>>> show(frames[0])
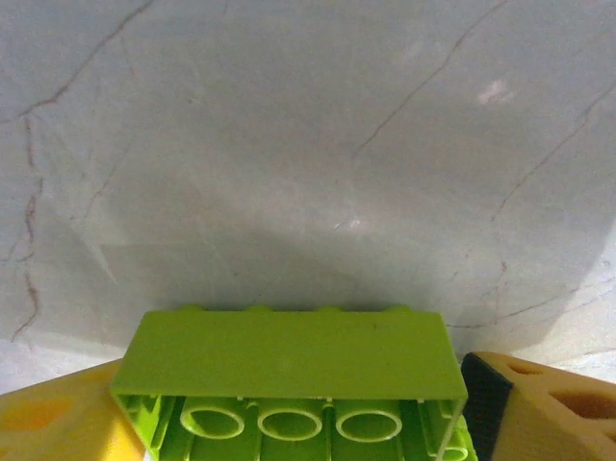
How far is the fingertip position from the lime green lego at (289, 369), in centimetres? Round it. 3 centimetres
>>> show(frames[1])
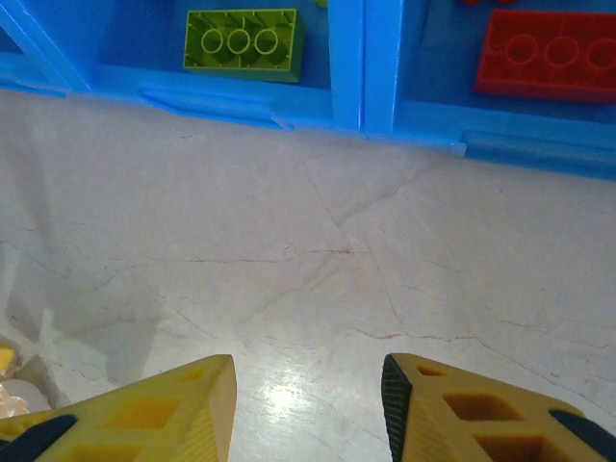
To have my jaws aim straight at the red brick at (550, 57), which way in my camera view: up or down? Up
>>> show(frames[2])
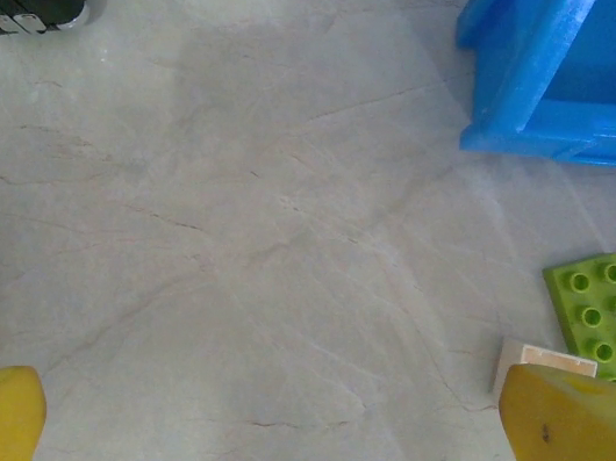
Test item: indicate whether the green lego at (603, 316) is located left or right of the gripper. Right
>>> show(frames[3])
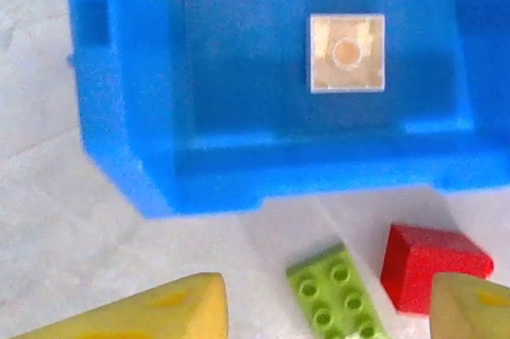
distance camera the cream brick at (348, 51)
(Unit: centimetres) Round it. 22 centimetres
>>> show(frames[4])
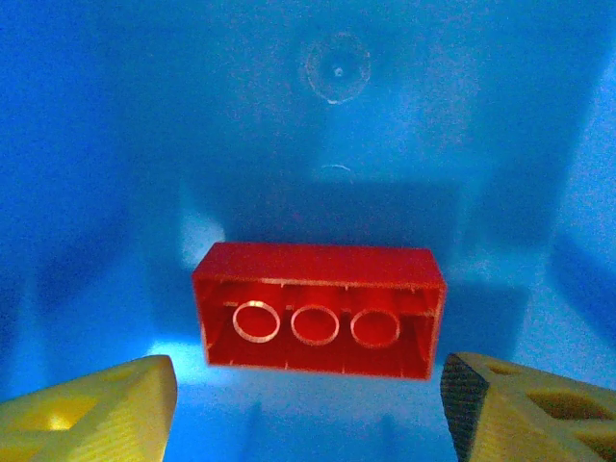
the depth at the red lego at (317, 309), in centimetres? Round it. 11 centimetres
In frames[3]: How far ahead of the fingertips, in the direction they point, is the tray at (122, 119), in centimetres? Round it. 4 centimetres
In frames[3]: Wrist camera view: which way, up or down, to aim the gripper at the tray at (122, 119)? Up
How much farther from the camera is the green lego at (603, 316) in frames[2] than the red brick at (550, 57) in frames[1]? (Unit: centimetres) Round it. 4 centimetres
